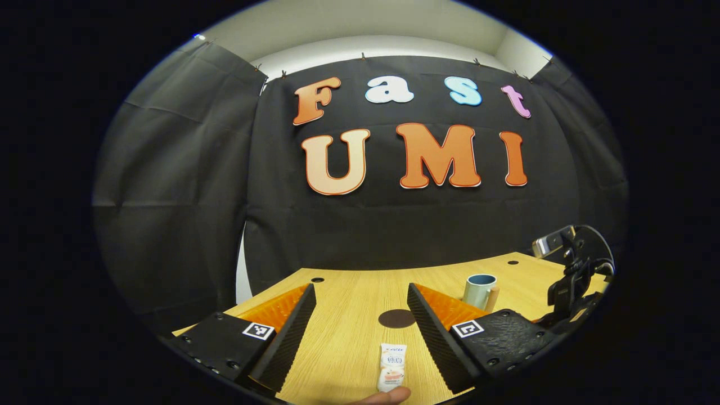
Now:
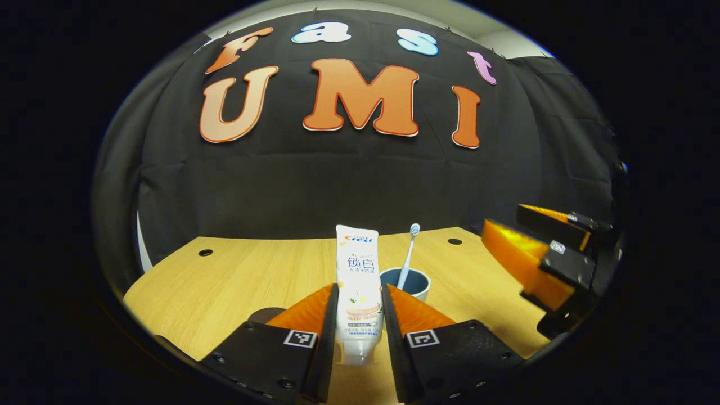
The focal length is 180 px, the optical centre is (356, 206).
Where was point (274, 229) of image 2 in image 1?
[376, 262]
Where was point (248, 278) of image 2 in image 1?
[364, 298]
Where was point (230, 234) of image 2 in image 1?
[335, 266]
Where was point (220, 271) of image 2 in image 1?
[339, 293]
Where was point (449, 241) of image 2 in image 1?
[508, 262]
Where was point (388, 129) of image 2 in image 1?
[460, 182]
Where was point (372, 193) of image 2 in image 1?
[451, 232]
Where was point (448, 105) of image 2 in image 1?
[499, 152]
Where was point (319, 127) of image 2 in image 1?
[412, 186]
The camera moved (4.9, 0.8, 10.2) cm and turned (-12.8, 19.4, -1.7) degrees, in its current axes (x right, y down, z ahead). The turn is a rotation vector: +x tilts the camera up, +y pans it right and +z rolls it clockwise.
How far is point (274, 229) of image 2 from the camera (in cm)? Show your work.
Same point in image 1: (376, 262)
Lens distortion: too large to triangulate
Depth by eye ≈ 27.7 cm
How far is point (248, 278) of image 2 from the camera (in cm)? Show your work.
Same point in image 1: (364, 298)
Lens distortion: too large to triangulate
Depth by eye ≈ 17.4 cm
